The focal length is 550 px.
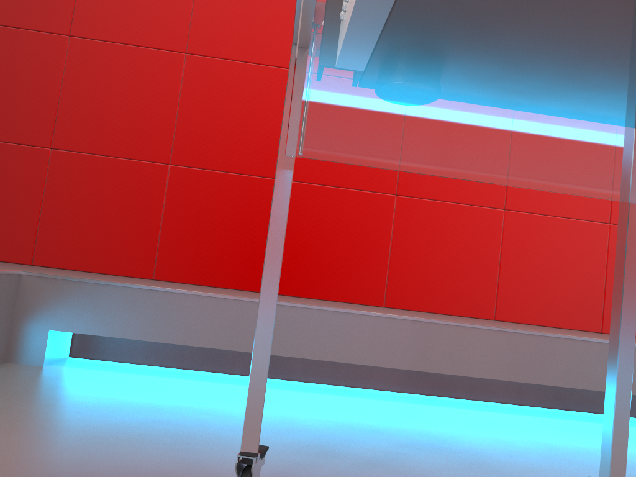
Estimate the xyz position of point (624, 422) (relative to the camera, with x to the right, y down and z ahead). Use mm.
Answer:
(441, 264, 793)

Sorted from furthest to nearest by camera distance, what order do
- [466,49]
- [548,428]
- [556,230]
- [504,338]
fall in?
[556,230] > [504,338] > [548,428] > [466,49]

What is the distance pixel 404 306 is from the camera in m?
2.42

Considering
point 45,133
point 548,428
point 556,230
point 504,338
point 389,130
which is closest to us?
point 389,130

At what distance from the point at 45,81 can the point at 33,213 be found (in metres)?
0.57

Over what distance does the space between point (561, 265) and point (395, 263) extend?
765 millimetres

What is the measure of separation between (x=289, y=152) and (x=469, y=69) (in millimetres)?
348

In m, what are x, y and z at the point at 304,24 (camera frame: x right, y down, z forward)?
(-0.01, -0.14, 0.35)

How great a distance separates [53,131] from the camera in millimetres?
2346

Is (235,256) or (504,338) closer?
(504,338)

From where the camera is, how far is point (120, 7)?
94.8 inches

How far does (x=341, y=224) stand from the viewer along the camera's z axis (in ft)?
7.94

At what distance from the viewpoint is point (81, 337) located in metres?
1.72

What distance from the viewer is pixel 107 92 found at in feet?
7.79

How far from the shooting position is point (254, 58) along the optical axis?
8.01ft

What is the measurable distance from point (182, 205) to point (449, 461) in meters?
1.64

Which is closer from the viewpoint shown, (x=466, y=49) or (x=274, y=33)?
(x=466, y=49)

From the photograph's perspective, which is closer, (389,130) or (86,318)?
(389,130)

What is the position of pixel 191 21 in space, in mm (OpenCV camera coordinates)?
(-558, -958, 2431)

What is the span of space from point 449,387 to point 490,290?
0.78 meters

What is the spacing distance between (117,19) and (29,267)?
3.74 feet

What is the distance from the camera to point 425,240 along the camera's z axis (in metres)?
2.45

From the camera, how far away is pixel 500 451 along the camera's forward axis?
3.95 ft
